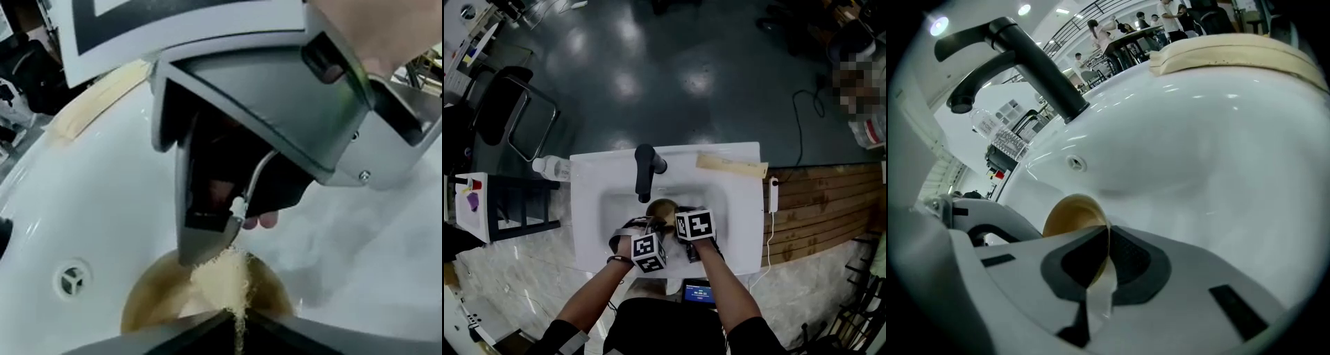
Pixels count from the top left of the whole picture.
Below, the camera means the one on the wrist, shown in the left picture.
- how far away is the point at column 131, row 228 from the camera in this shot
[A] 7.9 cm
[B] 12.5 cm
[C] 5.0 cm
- [B]
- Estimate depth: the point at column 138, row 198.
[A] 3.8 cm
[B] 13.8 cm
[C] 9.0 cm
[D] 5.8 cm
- [B]
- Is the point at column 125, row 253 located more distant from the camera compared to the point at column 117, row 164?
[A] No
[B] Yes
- [A]
